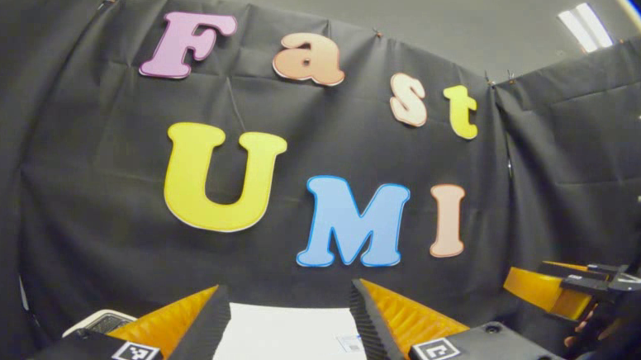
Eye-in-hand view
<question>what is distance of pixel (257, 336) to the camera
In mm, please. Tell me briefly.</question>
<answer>Relative to the camera, pixel (257, 336) sits at a depth of 426 mm.</answer>
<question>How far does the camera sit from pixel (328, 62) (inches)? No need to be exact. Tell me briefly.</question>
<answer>Pixel (328, 62) lies at roughly 35 in from the camera.</answer>
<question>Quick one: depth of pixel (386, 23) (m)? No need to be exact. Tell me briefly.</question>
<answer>Pixel (386, 23) sits 1.77 m from the camera.</answer>
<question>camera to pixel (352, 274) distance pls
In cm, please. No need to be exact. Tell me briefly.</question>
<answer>The range from the camera to pixel (352, 274) is 79 cm.</answer>
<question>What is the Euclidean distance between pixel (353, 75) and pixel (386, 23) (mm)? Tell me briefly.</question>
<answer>The real-world distance between pixel (353, 75) and pixel (386, 23) is approximately 1387 mm.</answer>
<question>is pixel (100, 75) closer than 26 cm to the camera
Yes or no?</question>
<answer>No</answer>
